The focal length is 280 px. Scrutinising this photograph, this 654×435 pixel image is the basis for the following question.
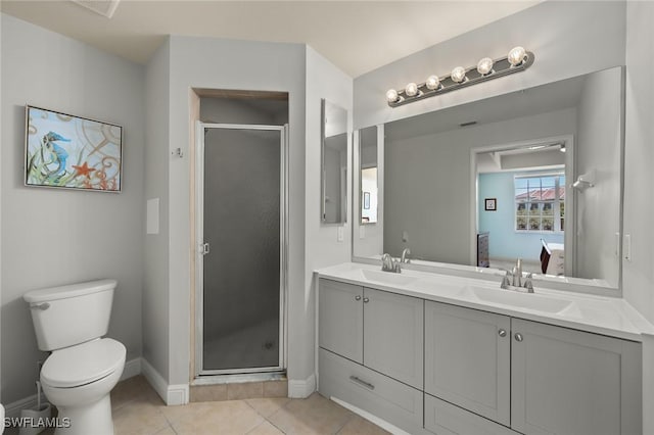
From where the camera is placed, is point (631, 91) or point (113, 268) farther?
point (113, 268)

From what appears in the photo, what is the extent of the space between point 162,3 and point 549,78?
2.21 metres

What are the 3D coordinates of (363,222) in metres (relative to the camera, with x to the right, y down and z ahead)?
(0.31, 0.04, 2.40)

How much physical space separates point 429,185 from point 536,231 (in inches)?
27.3

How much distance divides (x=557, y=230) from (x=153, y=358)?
2.82m

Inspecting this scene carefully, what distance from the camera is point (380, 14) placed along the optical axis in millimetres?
1715

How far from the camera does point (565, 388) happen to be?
3.78ft

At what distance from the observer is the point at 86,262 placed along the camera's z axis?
6.69ft

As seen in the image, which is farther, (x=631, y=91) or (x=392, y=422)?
(x=392, y=422)

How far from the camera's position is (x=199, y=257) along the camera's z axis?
2025 mm

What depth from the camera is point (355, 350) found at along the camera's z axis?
185 cm

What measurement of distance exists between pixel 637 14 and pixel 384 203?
61.8 inches

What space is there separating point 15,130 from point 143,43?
0.97m

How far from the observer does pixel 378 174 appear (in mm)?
2303

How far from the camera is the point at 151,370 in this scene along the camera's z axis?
2146mm

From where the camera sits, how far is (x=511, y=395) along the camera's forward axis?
1.27m

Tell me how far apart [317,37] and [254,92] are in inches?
22.2

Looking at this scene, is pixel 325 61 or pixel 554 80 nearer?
pixel 554 80

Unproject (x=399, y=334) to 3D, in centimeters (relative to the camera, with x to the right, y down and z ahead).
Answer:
(42, 68, 165)

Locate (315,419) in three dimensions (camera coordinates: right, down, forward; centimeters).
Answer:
(-7, 126, 177)

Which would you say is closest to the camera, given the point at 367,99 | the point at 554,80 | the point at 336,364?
the point at 554,80

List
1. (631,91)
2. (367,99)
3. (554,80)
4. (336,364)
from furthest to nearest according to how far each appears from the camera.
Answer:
1. (367,99)
2. (336,364)
3. (554,80)
4. (631,91)

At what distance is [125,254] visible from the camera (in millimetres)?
2225
